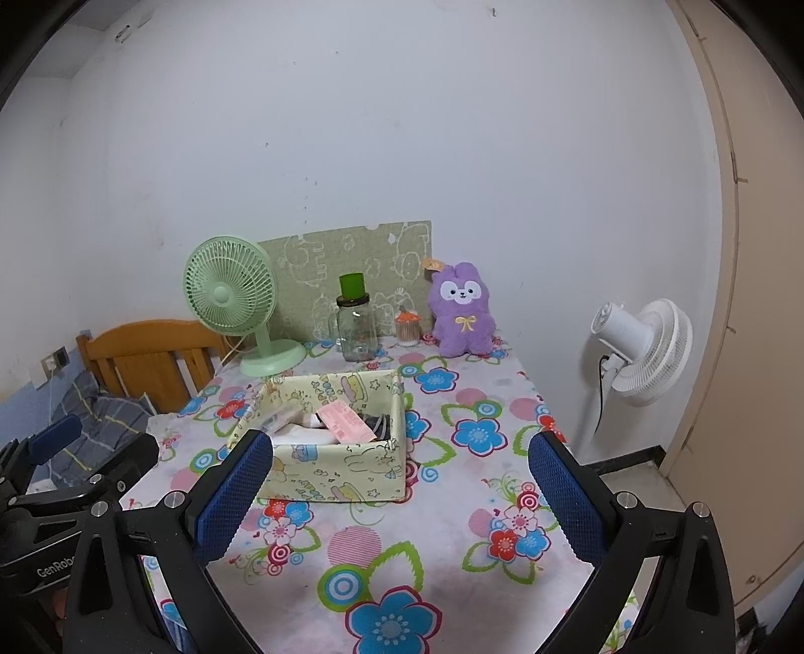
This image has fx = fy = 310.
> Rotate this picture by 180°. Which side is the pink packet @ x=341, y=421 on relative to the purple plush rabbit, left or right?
right
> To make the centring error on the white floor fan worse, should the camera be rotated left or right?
left
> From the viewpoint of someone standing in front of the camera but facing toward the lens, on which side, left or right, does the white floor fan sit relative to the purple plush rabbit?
left
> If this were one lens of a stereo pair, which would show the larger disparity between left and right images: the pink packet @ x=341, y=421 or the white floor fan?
the pink packet
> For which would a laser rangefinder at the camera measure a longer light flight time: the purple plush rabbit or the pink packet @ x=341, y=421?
the purple plush rabbit
